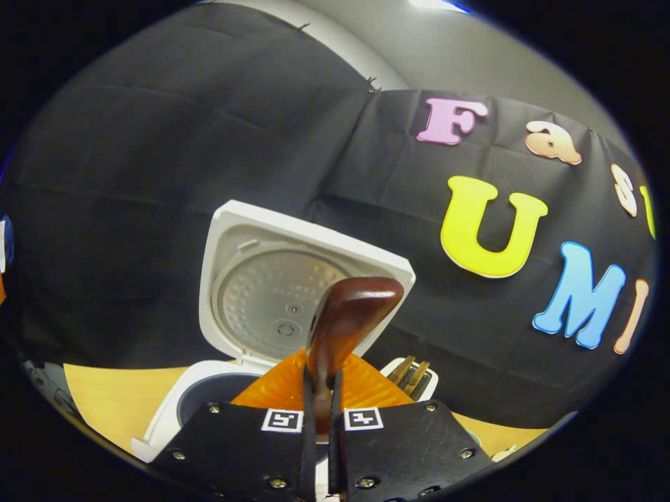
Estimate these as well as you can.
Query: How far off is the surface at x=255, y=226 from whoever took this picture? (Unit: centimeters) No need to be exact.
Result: About 21 cm.
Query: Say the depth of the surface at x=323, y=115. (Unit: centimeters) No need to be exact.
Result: The camera is 91 cm from the surface at x=323, y=115.
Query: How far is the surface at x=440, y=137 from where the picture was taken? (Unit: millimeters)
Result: It's roughly 660 mm from the lens.
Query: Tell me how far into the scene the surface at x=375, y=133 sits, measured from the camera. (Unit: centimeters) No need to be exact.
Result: 81 cm.
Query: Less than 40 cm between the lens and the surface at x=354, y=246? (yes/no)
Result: Yes.
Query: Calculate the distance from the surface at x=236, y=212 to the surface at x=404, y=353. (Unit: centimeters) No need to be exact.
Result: They're about 65 cm apart.
